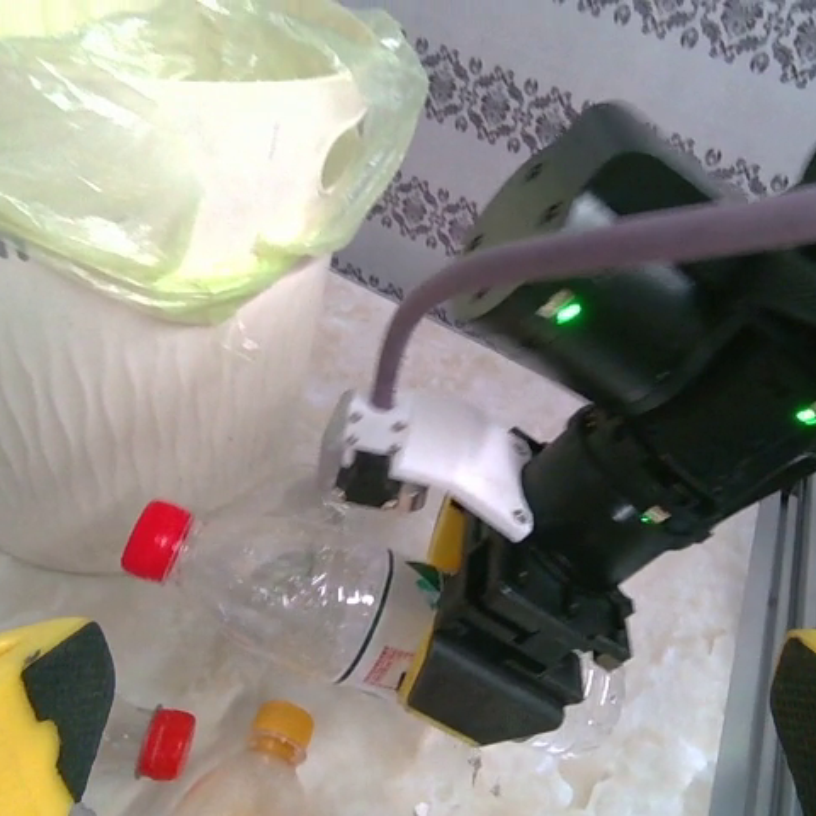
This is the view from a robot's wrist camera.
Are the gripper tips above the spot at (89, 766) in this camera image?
yes
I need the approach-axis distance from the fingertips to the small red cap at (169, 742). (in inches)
approximately 5 in
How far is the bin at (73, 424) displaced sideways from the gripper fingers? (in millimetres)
174 mm to the left
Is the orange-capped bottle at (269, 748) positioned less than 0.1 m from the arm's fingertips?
no
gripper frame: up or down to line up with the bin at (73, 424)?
down
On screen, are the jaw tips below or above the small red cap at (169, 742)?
above
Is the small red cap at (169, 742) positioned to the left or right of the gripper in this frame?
left
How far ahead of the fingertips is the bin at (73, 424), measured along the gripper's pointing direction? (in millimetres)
approximately 210 mm
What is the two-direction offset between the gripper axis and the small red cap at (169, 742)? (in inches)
5 in to the left; 8 in down
